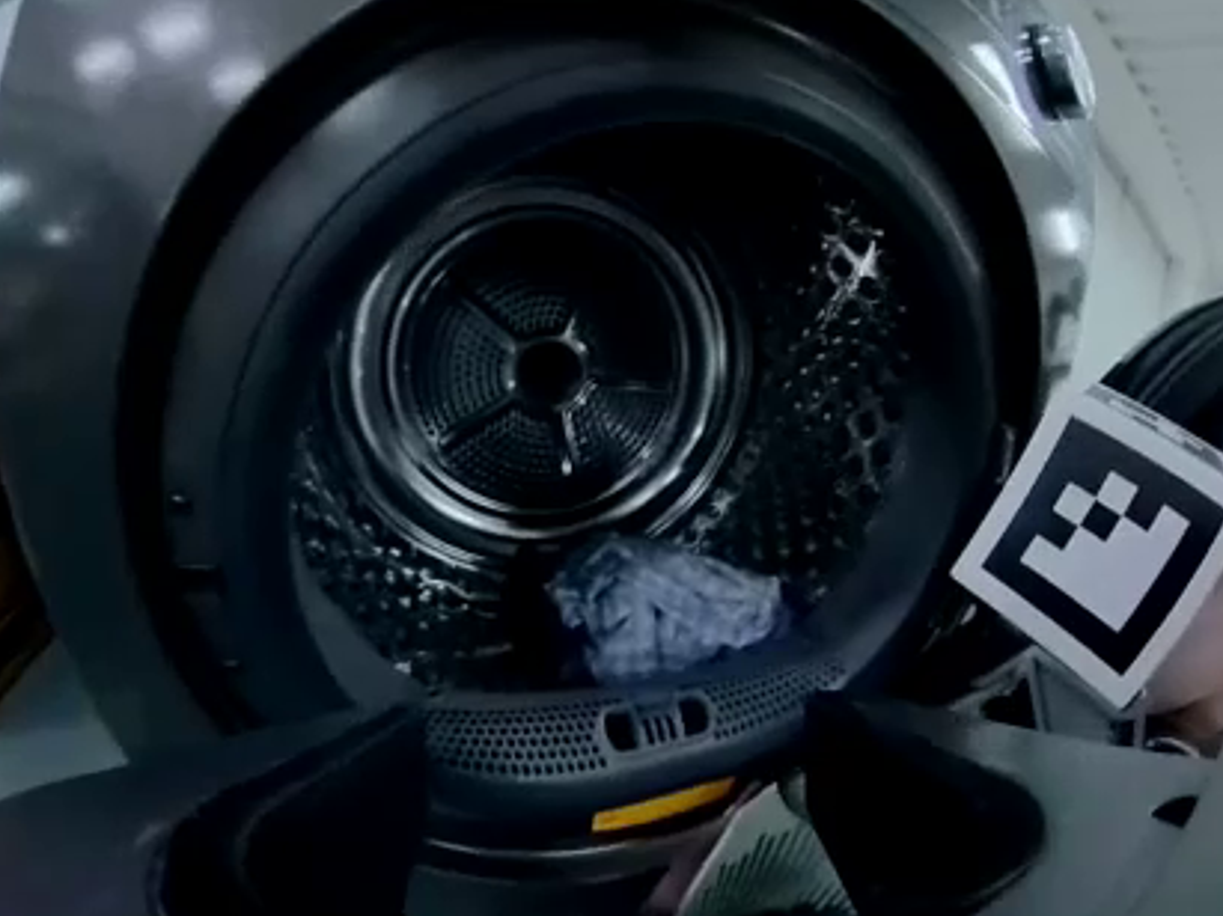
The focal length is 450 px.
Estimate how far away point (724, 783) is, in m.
0.27
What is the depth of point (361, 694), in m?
0.18
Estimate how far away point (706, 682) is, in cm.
29.9
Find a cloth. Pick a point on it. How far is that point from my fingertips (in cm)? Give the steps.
Where the fingertips would meet: pixel (641, 692), depth ≈ 11.0 cm
Cloth: pixel (653, 608), depth ≈ 44.4 cm
Ahead = object depth − fingertip depth = 44.4 − 11.0 = 33.4 cm
Right of the fingertips ≈ 3.5 cm
Down from the fingertips ≈ 7.1 cm
Total distance = √(ahead² + right² + down²) = √(33.4² + 3.5² + 7.1²) = 34.3 cm
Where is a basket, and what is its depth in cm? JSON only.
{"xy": [766, 863], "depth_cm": 29.9}
